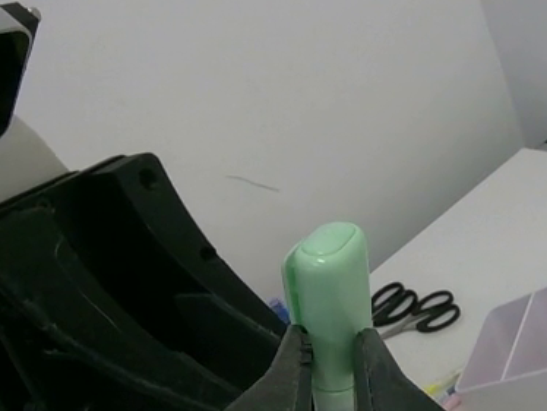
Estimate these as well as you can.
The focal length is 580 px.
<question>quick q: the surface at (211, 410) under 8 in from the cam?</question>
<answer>yes</answer>
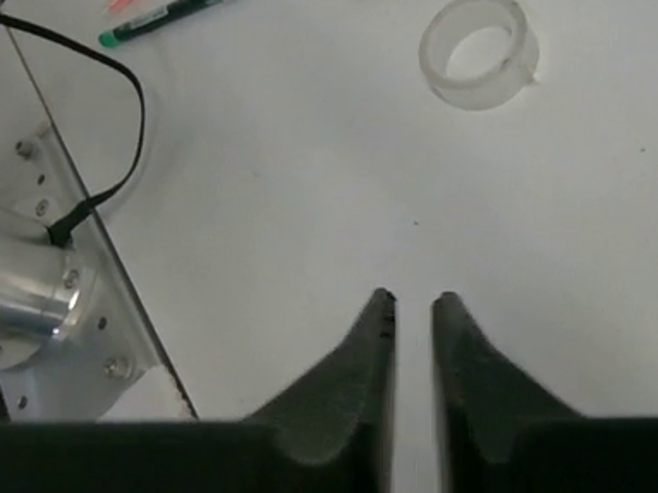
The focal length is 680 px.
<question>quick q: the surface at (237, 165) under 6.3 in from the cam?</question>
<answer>no</answer>
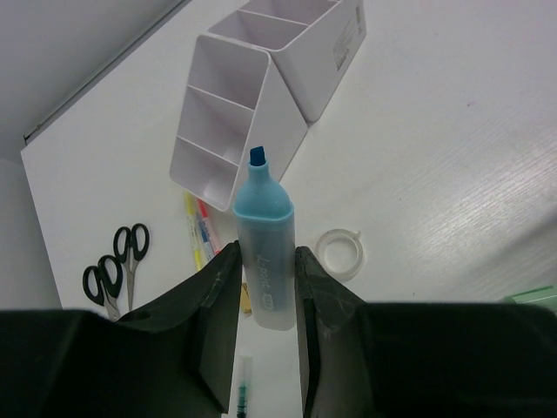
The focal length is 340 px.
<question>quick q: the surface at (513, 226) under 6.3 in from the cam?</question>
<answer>no</answer>
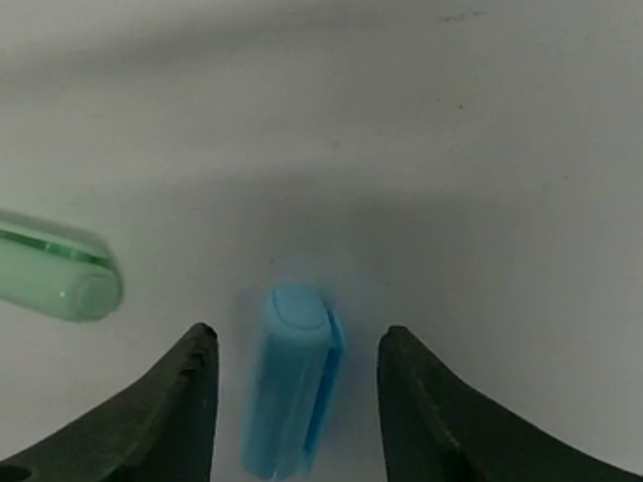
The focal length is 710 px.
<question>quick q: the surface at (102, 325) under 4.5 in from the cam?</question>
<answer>no</answer>
